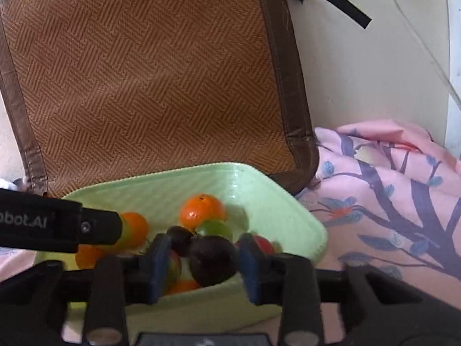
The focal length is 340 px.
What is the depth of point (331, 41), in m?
0.358
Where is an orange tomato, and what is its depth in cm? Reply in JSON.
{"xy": [201, 207], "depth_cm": 24.8}
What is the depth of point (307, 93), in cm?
37.6
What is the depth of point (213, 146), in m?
0.377
